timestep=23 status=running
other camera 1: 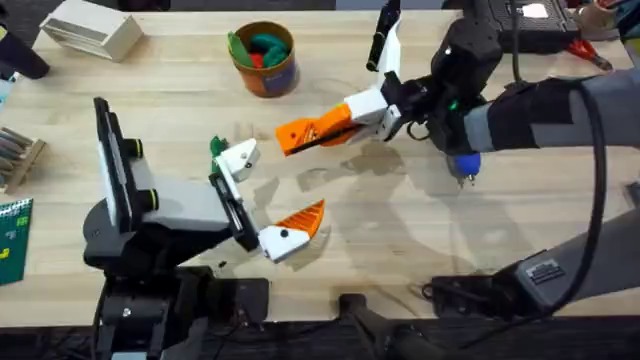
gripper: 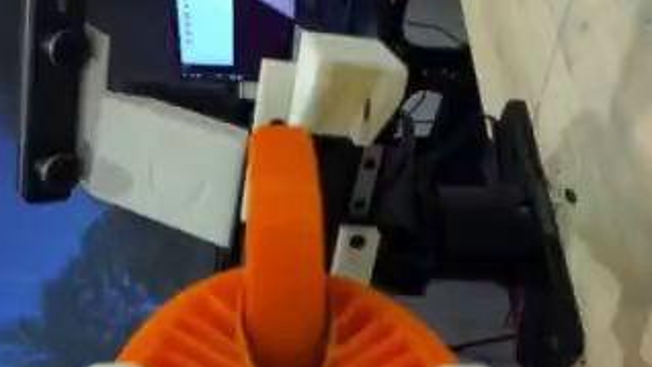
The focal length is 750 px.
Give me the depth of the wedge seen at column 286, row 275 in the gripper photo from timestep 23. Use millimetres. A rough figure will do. 171mm.
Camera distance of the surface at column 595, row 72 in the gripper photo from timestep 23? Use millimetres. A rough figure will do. 441mm.
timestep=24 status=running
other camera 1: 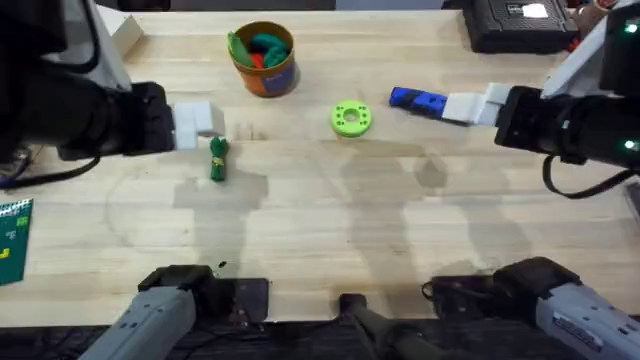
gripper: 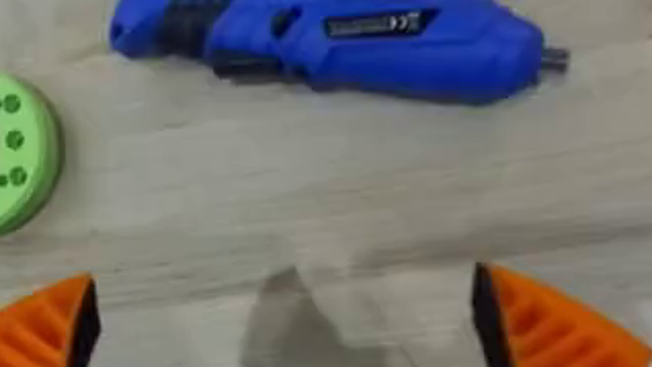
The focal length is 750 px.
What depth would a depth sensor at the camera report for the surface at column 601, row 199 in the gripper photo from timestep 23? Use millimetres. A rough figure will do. 421mm.
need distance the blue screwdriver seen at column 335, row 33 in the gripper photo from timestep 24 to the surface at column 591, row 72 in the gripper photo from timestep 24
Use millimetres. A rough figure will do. 126mm.
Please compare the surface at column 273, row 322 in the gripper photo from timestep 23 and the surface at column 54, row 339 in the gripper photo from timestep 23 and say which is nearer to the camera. The surface at column 273, row 322 in the gripper photo from timestep 23.
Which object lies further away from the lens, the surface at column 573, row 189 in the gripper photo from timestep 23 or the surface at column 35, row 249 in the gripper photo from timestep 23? The surface at column 35, row 249 in the gripper photo from timestep 23.
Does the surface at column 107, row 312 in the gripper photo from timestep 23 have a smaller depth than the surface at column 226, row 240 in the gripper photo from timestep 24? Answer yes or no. No.
